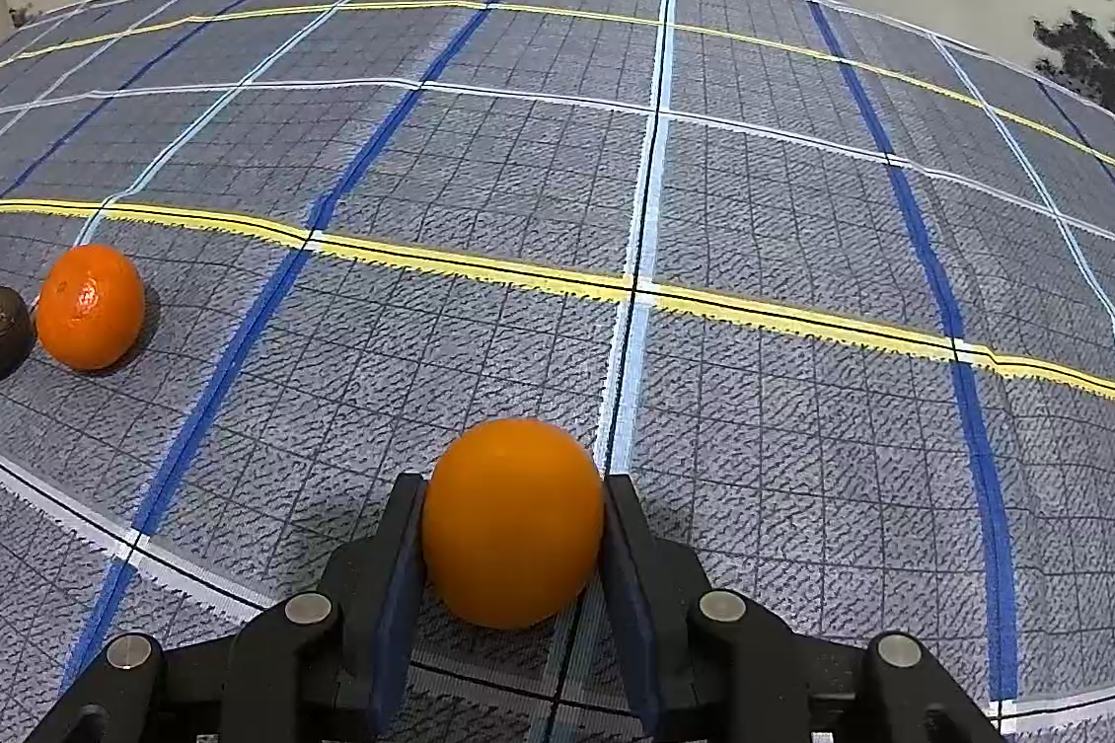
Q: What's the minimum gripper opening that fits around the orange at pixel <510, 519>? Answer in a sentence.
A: The real width of the orange at pixel <510, 519> is roughly 1.2 inches.
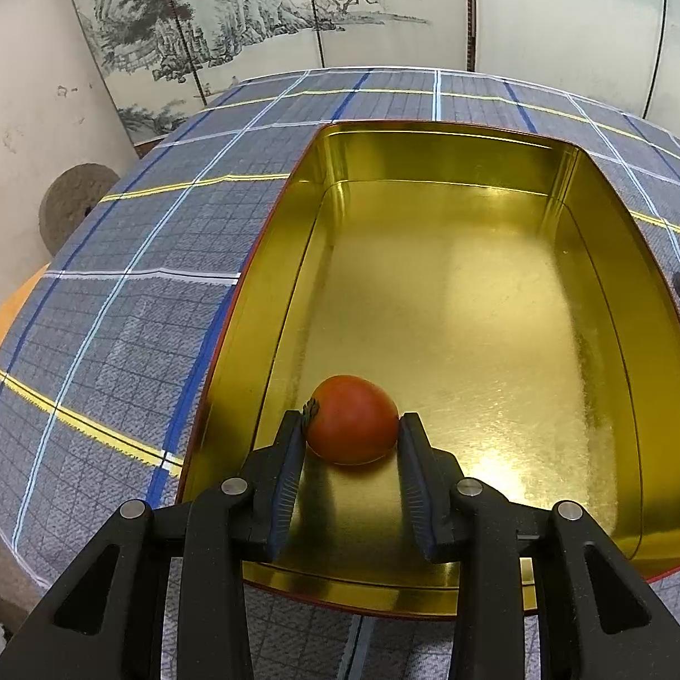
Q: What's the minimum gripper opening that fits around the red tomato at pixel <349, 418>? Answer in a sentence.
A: The real width of the red tomato at pixel <349, 418> is roughly 1.3 inches.
